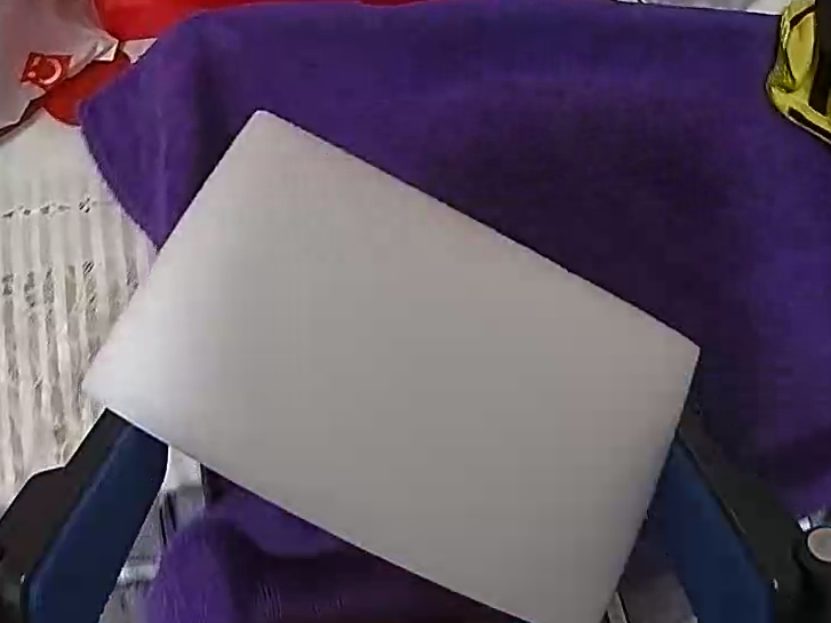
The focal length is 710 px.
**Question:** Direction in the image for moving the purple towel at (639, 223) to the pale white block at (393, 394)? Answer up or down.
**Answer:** Down.

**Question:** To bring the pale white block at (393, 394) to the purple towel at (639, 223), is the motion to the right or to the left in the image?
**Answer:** Right.

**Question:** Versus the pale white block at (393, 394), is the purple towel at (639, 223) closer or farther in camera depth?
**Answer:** Farther.

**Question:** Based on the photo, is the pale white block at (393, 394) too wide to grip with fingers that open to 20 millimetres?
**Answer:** Yes.

